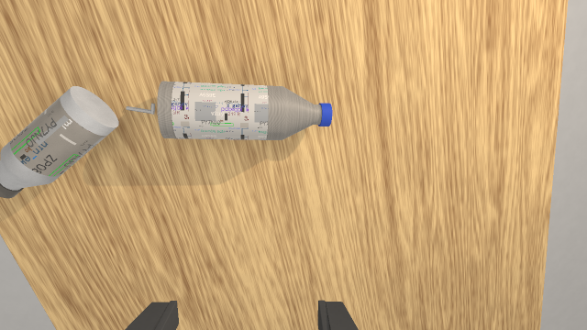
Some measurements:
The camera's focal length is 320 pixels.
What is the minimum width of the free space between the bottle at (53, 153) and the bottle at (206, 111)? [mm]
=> 56
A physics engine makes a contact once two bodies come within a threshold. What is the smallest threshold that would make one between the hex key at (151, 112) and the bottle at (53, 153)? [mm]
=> 14
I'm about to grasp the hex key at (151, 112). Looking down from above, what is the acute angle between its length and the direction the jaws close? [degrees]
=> 10
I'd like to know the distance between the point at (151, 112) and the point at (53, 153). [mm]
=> 114
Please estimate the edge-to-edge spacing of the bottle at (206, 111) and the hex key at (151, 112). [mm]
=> 18
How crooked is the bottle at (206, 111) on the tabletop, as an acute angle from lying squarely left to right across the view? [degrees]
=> 3
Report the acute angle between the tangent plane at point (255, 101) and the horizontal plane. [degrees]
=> 32
